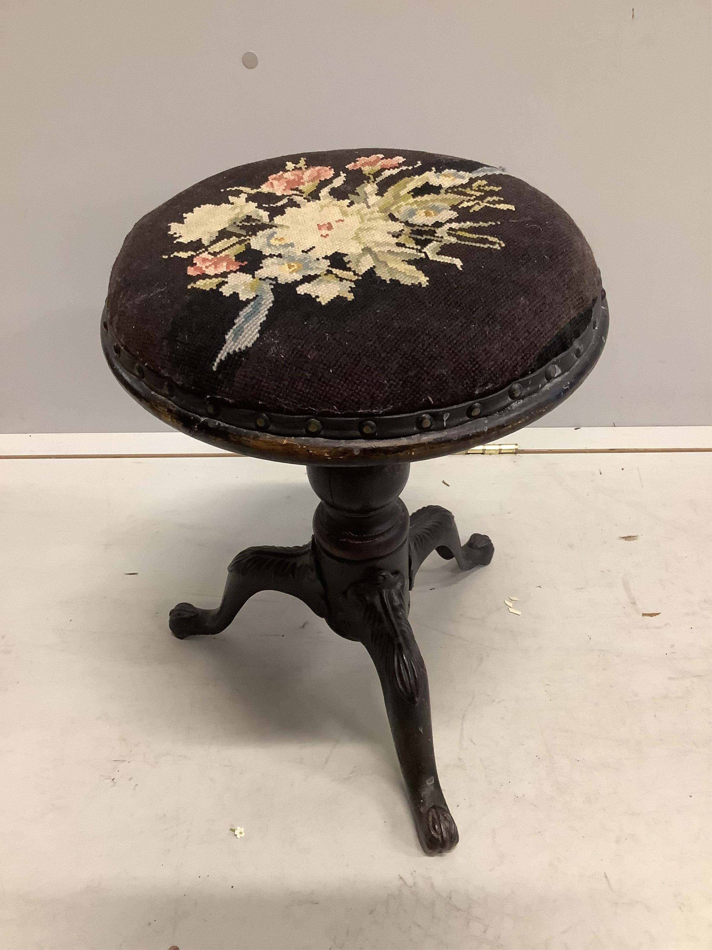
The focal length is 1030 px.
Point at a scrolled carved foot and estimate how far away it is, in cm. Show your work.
Location: (250, 582)
Endpoints: (168, 624), (312, 561)
Apparent size = √((312 − 168)² + (624 − 561)²) = 157 px
Real size ≈ 14.5 cm
Distance = focal length × real size ÷ apparent size = 1030 × 14.5 ÷ 157 = 95.1 cm
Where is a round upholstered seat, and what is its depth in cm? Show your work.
Location: (353, 304)
Endpoints: (103, 319), (604, 296)
Apparent size = √((604 − 103)² + (319 − 296)²) = 502 px
Real size ≈ 33.4 cm
Distance = focal length × real size ÷ apparent size = 1030 × 33.4 ÷ 502 = 68.5 cm
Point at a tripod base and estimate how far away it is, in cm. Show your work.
Location: (363, 604)
Endpoints: (314, 467), (451, 846)
Apparent size = √((451 − 314)² + (846 − 467)²) = 403 px
Real size ≈ 34.6 cm
Distance = focal length × real size ÷ apparent size = 1030 × 34.6 ÷ 403 = 88.4 cm
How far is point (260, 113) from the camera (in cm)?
107.0
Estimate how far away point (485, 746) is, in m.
0.91
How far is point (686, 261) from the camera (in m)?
1.17
